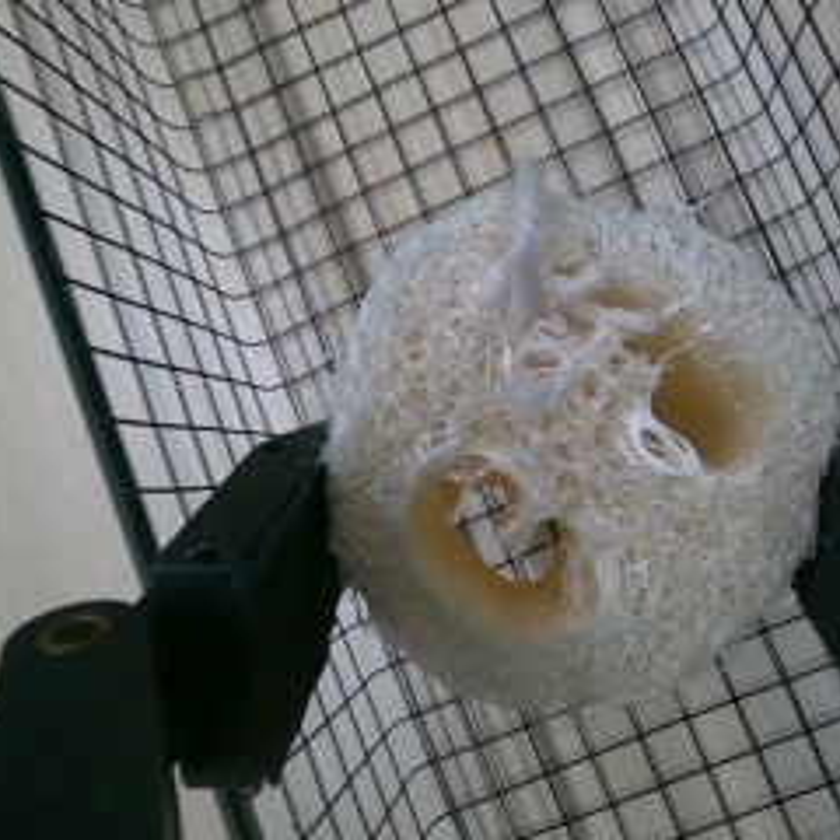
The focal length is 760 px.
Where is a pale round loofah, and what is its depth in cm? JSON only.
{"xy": [586, 372], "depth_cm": 7.1}
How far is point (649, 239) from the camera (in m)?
0.071
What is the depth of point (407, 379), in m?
0.072
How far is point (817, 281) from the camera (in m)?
0.187
